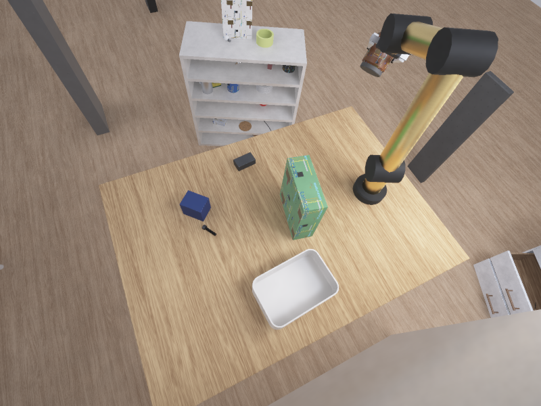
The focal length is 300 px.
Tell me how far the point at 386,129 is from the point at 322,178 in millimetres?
1602

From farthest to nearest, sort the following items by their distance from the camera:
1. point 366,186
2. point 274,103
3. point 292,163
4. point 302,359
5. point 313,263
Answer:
point 274,103 → point 302,359 → point 366,186 → point 313,263 → point 292,163

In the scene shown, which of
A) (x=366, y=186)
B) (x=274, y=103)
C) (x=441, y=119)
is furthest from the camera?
(x=441, y=119)

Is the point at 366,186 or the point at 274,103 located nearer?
the point at 366,186

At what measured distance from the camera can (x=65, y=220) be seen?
1.836 meters

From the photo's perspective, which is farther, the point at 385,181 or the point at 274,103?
the point at 274,103

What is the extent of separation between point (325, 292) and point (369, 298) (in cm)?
13.3

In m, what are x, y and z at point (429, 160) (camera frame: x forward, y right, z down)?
(2.017, 1.087, -0.288)

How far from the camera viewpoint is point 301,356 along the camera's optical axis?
158.1 centimetres

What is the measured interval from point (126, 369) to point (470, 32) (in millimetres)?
1859

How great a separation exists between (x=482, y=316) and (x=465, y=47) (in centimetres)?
176.8

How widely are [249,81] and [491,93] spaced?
4.152ft

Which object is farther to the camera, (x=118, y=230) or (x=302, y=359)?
(x=302, y=359)

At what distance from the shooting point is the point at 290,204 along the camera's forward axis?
35.25 inches

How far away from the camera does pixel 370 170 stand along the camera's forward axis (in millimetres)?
928

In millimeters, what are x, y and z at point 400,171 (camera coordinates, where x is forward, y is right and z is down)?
(894, 392, -95)

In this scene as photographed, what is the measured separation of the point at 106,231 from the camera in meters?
1.825

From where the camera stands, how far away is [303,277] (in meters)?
0.895

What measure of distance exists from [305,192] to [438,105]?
370 mm

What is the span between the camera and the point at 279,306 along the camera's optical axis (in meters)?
0.850

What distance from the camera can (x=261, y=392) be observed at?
4.891ft

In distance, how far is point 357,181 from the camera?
103.5 cm

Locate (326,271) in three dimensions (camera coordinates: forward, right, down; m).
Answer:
(0.864, 0.165, 0.201)
